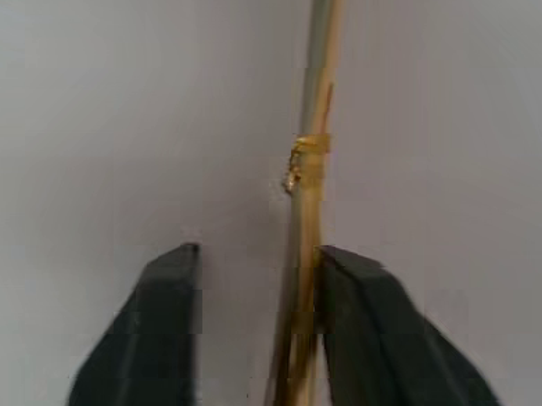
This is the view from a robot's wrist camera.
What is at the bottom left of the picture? It is a dark gripper finger.
From this vantage point, how far off is pixel <119, 355>? Answer in a sentence. Along the camera's viewing axis, pixel <119, 355> is 2.6 in out.
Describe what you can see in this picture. A thin, yellowish-brown stick or stem runs up and down the picture against a plain grey surface, with a small shiny golden piece partway along it. Two dark gripper fingers reach in from the bottom, one on each side. The picture is rather blurry.
Give me the depth of pixel <251, 17>. Answer in a sentence. The distance from the camera to pixel <251, 17> is 4.3 in.
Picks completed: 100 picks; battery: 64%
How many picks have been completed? 100 picks
Tell me the distance from the viewpoint to the point @ <312, 239>. Answer in a sentence. The depth of the point @ <312, 239> is 3.7 in.
Which object lies further away from the lens, pixel <301, 290> or pixel <471, 405>? Answer in a sentence. For pixel <301, 290> versus pixel <471, 405>, the deeper object is pixel <301, 290>.
